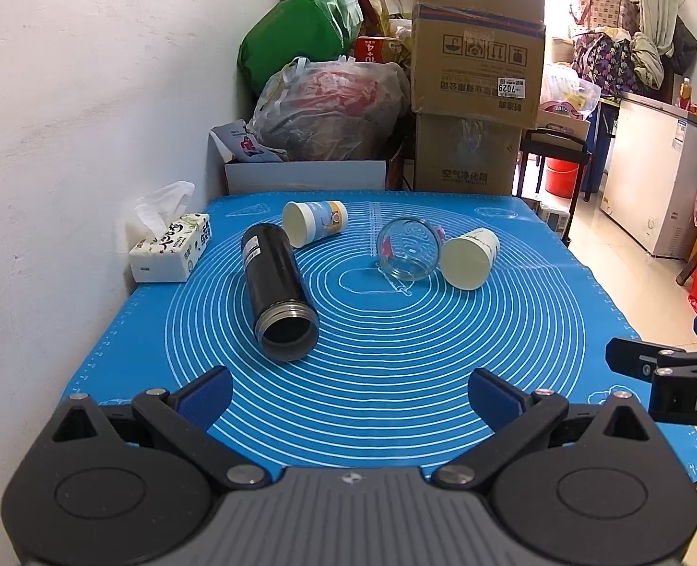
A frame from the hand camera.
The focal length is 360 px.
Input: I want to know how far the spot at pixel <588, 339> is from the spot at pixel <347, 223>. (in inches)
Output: Around 15.6 in, point to point.
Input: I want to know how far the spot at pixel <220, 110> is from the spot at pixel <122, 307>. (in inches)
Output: Around 21.7 in, point to point.
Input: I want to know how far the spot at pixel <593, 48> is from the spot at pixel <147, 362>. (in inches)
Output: Around 105.0 in, point to point.
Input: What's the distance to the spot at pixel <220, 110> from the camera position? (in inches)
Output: It's roughly 29.4 in from the lens.
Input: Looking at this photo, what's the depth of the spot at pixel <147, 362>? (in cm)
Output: Around 34.2 cm.
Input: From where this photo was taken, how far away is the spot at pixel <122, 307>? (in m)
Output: Its depth is about 0.422 m.
